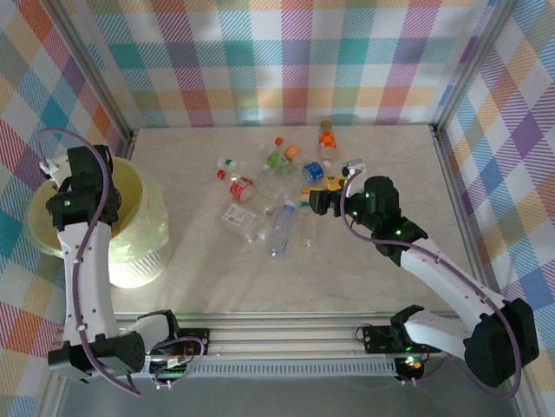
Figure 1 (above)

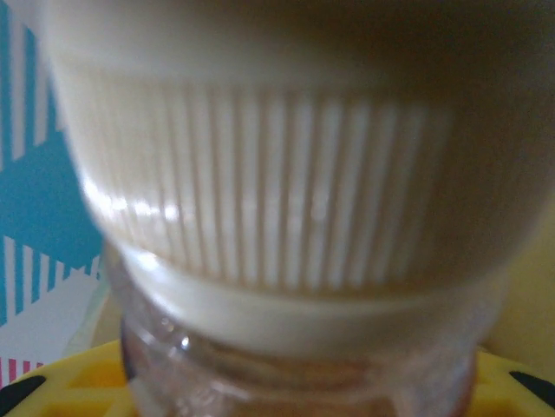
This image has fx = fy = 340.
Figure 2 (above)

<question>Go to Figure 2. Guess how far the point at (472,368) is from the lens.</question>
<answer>0.065 meters</answer>
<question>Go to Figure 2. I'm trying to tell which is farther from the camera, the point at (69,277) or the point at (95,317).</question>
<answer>The point at (69,277)</answer>
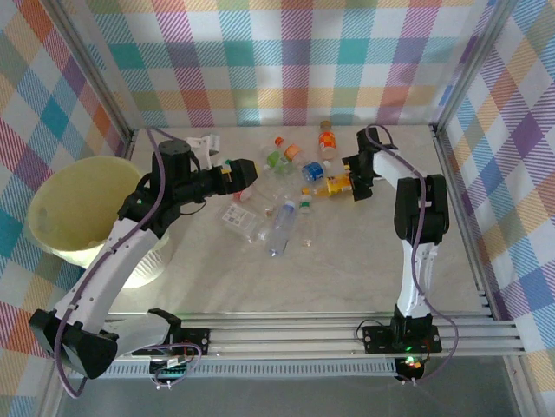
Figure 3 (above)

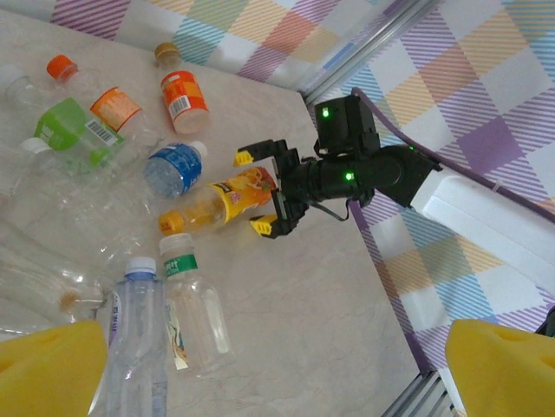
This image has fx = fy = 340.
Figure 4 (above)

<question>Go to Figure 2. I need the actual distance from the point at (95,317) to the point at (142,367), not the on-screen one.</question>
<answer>0.082 meters</answer>
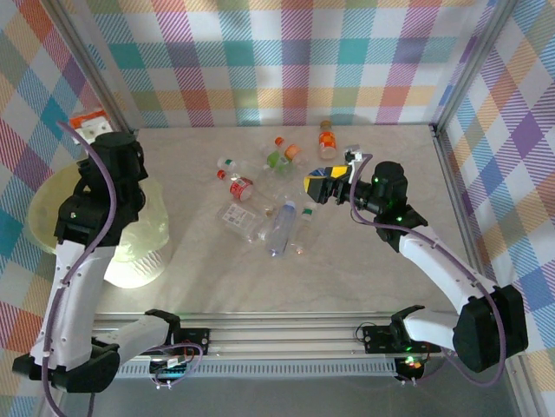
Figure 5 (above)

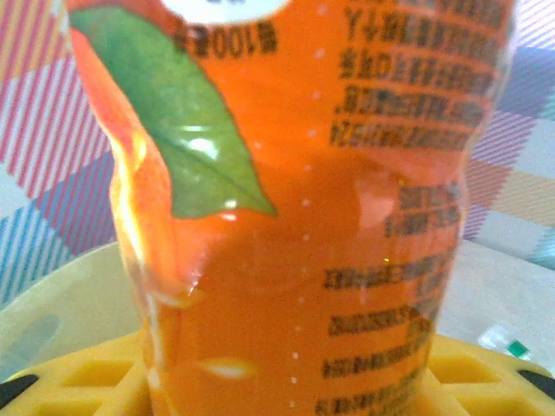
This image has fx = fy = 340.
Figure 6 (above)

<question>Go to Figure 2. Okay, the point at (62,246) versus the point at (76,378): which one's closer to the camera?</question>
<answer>The point at (76,378)</answer>
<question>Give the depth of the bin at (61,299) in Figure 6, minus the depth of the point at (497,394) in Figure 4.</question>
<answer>0.191 meters</answer>
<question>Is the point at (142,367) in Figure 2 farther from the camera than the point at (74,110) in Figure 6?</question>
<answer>No</answer>
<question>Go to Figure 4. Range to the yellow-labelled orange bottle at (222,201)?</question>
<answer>0.462 meters</answer>
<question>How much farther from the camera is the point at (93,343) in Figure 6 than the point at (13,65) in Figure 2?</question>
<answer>0.159 meters</answer>
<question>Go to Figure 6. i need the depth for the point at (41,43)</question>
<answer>0.240 meters</answer>
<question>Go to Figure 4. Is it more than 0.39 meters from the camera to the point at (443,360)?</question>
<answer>Yes</answer>
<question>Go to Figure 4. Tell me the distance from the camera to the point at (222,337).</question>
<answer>0.413 meters</answer>
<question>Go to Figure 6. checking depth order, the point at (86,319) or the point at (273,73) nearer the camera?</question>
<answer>The point at (273,73)</answer>
